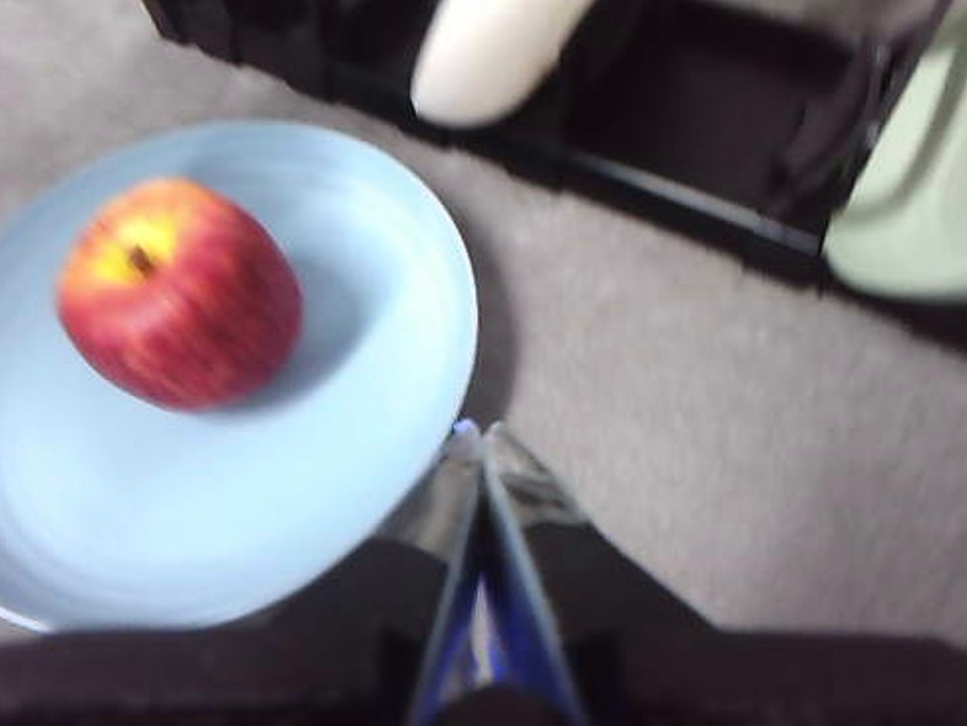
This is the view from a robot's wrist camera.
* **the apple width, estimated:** 0.076 m
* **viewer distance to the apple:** 0.266 m
